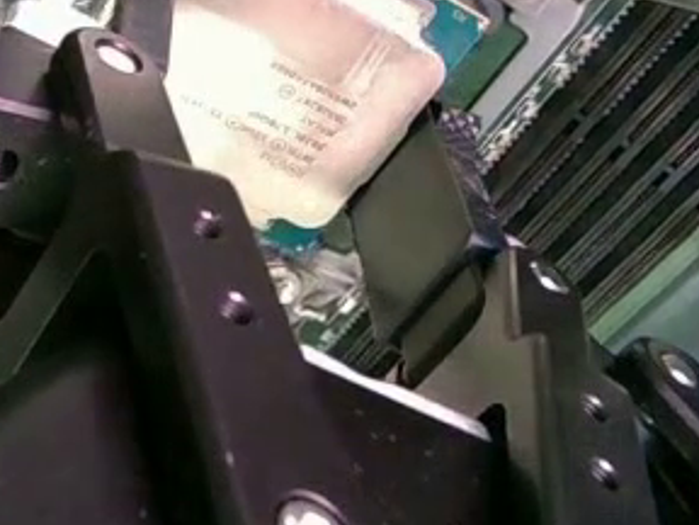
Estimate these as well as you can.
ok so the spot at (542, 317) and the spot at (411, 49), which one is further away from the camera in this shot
the spot at (411, 49)
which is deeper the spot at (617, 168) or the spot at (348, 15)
The farther one is the spot at (617, 168).
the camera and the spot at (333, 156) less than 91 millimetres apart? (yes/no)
no
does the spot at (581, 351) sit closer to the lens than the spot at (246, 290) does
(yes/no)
no
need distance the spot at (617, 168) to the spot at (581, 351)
Looks like 73 millimetres.
